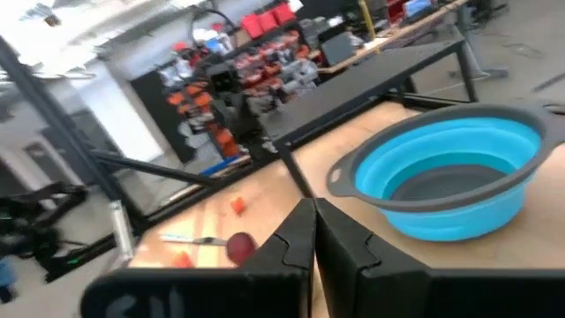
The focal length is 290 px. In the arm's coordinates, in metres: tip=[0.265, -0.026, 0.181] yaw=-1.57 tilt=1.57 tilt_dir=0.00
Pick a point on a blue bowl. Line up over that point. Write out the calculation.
Blue bowl: pixel (450, 177)
Going straight down, the gripper lands: below the image
Gap right in the image: about 0.140 m
Gap up in the image: about 0.240 m
Image right, in the arm's axes = (cos(yaw), sin(yaw)) = (cos(-1.57), sin(-1.57)) = (0.001, -1.000)
Image up, in the arm's axes = (-sin(yaw), cos(yaw)) = (1.000, 0.001)
Move = gap right * image right + gap up * image up = 0.140 * (0.001, -1.000) + 0.240 * (1.000, 0.001) = (0.240, -0.140) m
New position = tip + move = (0.265, -0.026) + (0.240, -0.140) = (0.505, -0.166) m
Distance to move = sqrt(0.240^2 + (-0.140)^2) = 0.278 m
Already lined up (within 0.02 m)? 0.278 >= 0.02, so no
